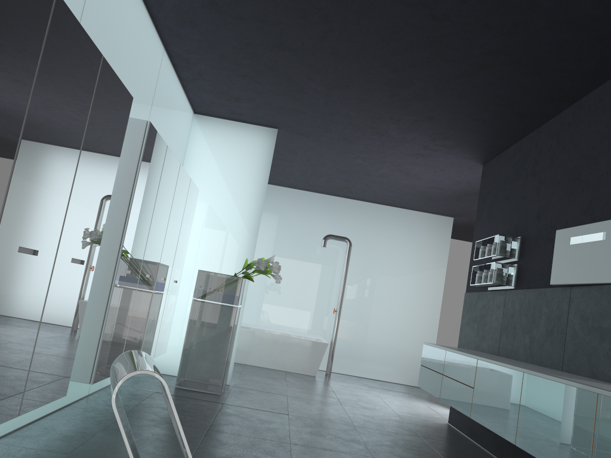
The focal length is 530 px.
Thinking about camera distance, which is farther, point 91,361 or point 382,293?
point 382,293

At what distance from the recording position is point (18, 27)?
2.34 metres

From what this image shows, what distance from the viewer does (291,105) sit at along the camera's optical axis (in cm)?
688

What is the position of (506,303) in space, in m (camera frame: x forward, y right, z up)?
(6.18, 2.35, -0.74)

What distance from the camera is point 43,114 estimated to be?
2.70m

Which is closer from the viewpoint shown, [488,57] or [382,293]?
[488,57]

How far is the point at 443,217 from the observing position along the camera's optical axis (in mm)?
11747

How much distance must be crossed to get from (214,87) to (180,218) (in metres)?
1.76

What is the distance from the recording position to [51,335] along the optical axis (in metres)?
3.27

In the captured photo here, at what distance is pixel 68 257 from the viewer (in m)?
3.32

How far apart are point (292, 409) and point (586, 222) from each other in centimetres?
390

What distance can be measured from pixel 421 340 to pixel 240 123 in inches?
249

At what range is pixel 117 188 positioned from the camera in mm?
4408

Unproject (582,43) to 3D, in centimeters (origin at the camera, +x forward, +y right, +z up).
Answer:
(438, 230, 164)

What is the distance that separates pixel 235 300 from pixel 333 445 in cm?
236

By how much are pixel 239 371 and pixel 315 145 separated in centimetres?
400

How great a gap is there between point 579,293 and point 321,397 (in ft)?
13.8

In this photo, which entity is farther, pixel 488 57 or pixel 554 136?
pixel 554 136

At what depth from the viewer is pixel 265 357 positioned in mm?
10049

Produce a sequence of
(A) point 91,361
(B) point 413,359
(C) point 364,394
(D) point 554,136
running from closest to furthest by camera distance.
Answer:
(A) point 91,361 → (D) point 554,136 → (C) point 364,394 → (B) point 413,359

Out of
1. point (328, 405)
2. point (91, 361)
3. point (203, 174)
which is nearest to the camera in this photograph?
point (91, 361)

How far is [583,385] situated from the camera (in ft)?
10.4

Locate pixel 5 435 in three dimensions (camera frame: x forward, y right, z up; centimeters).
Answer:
(374, -212, -138)
